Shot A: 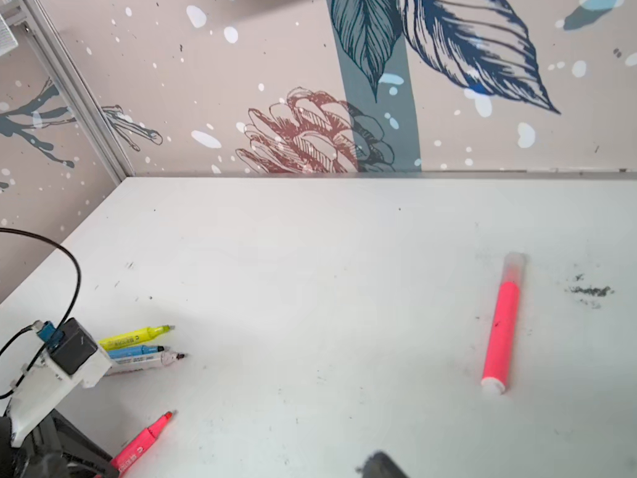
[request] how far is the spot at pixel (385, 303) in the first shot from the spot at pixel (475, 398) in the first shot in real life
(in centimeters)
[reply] 11.2
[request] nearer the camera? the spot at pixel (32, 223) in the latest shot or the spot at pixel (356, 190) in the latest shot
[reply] spot at pixel (356, 190) in the latest shot
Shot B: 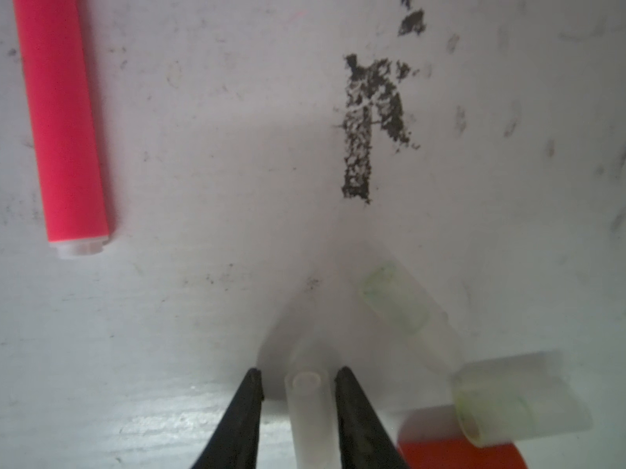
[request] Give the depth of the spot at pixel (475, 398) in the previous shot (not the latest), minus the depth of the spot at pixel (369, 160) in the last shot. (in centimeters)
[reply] 26.5
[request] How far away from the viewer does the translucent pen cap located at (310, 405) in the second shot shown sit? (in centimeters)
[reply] 9.9
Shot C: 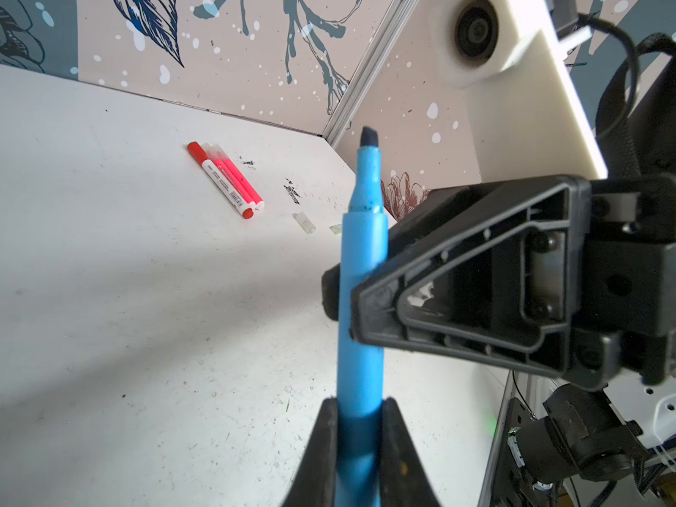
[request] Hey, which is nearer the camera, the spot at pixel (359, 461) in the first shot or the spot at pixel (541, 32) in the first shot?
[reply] spot at pixel (359, 461) in the first shot
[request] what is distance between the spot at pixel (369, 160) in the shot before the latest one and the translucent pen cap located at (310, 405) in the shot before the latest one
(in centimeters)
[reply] 8.7
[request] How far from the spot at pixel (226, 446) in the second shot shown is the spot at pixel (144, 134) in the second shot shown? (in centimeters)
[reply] 9.1
